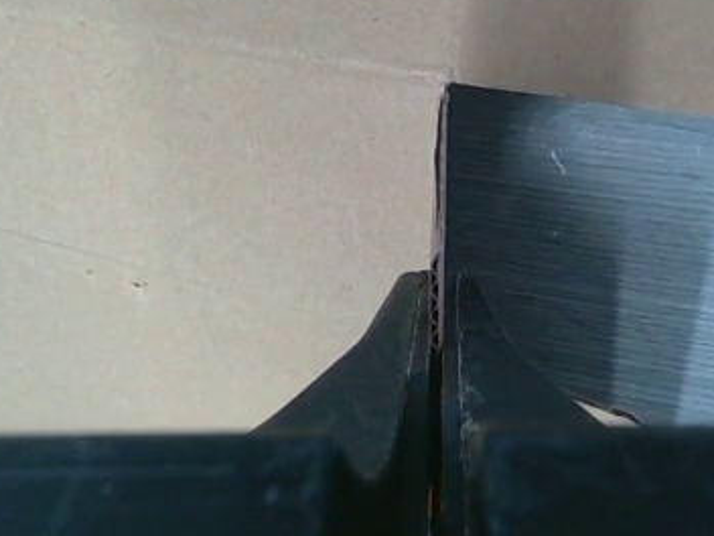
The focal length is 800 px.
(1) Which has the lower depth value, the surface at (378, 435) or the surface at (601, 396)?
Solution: The surface at (378, 435), by the look of it.
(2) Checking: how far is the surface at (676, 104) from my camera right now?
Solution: Looks like 0.181 metres.
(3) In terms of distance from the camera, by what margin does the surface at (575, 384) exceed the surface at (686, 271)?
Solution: By about 0.032 metres.
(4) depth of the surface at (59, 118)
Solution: It's about 0.264 metres away.
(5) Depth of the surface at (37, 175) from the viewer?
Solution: It's about 0.279 metres away.
